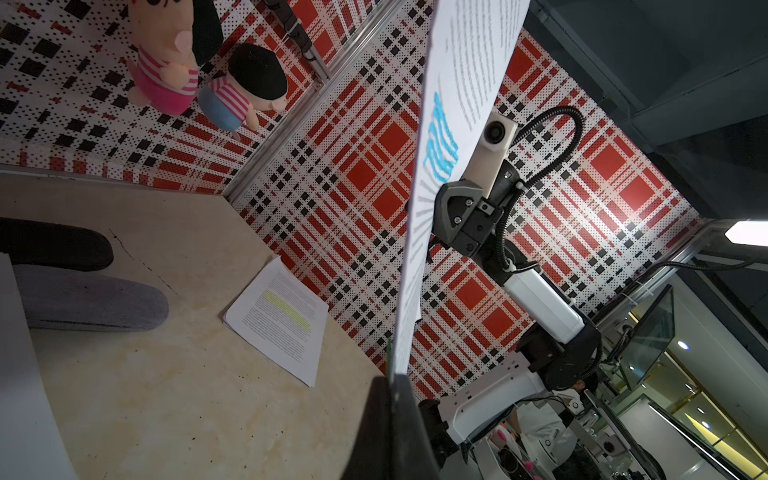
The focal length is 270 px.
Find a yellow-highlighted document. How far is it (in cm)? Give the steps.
Position in the image: (276, 314)
Edge pixels: (247, 286), (320, 348)
Size in pixels = √((320 − 247)² + (348 − 286)²) = 96 px
Physical size ≈ 21.4 cm
Depth = focal length × physical size / size in pixels = 270 × 21.4 / 96 = 60.2 cm
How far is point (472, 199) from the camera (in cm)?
28.7
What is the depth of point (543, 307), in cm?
42.6
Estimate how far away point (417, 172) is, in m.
0.081
